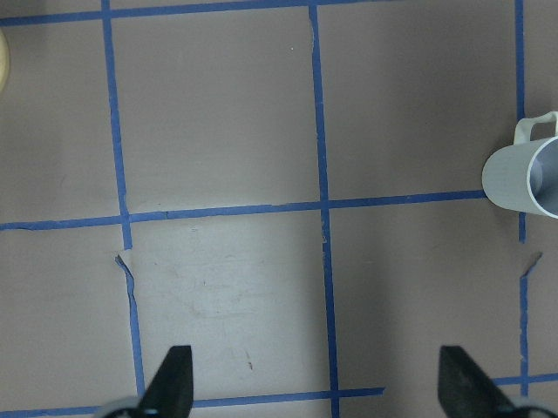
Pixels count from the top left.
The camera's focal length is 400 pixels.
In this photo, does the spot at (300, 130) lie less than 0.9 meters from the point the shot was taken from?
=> yes
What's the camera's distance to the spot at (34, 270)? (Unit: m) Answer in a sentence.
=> Seen from the camera, the spot at (34, 270) lies at a depth of 0.489 meters.
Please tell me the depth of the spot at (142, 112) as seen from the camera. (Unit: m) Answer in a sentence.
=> In this image, the depth of the spot at (142, 112) is roughly 0.476 meters.
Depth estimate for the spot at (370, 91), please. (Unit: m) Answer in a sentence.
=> The spot at (370, 91) has a depth from the camera of 0.476 meters.
